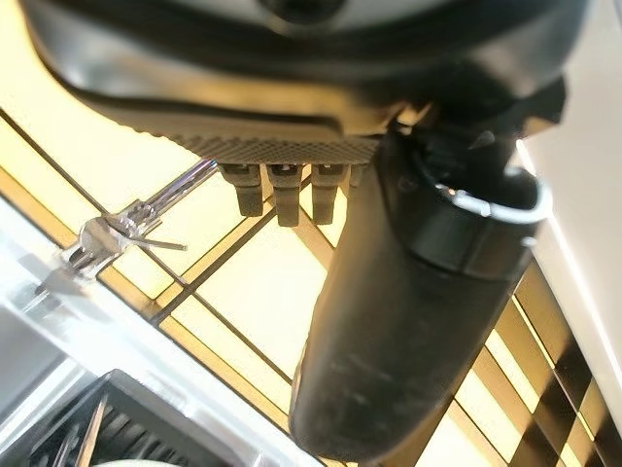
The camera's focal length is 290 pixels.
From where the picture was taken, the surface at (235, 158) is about 7.9 cm away.
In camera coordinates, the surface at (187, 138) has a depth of 6.8 cm.
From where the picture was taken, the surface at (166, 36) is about 4.6 cm away.
